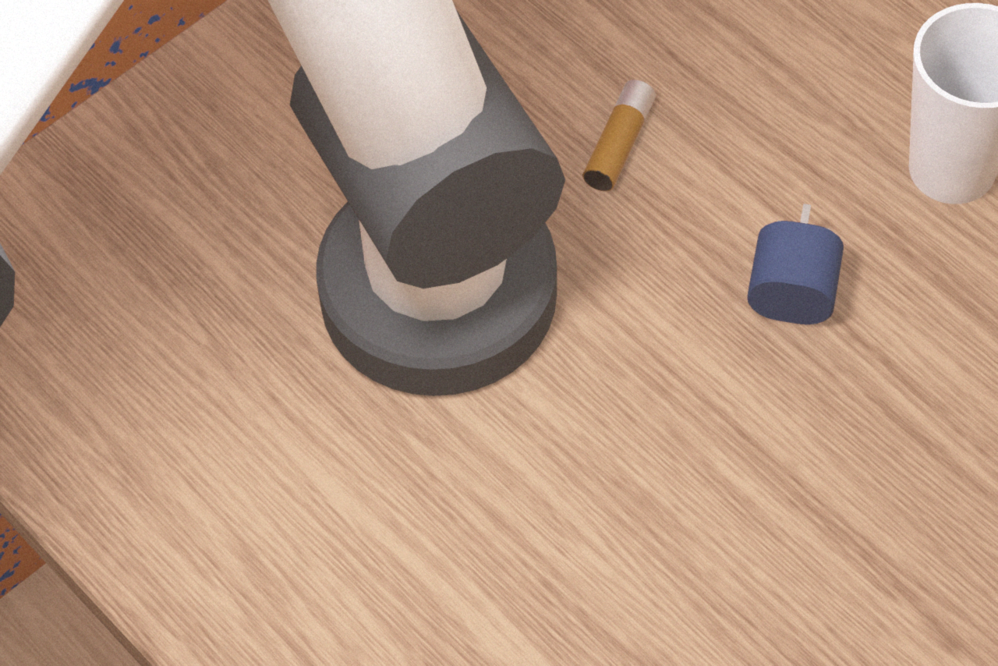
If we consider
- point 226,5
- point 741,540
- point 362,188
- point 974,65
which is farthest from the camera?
point 226,5

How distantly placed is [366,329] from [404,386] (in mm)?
36

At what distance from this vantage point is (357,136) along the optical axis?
3.487 ft

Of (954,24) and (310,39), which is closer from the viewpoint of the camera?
(310,39)

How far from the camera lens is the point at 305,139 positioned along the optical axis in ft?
4.287

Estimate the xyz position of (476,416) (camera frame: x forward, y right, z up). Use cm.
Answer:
(121.4, -1.1, -4.2)

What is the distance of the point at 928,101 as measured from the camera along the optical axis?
1.204 metres

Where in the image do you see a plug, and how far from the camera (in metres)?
(795,271), 1.208 metres

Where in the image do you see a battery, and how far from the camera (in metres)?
(619, 136), 1.281 metres

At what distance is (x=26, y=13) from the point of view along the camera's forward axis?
0.842 meters

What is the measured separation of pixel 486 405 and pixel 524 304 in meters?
0.056

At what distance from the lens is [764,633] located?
1.148 meters

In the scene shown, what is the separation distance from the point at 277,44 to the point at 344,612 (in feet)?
1.160

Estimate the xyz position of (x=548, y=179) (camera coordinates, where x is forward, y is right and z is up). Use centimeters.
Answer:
(111.2, 2.3, 7.2)

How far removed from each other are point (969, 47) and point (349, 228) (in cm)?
33.7

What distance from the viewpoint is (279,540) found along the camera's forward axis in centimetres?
118.0

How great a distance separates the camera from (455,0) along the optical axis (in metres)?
1.355

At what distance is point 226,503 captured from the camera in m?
1.192

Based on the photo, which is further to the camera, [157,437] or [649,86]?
[649,86]
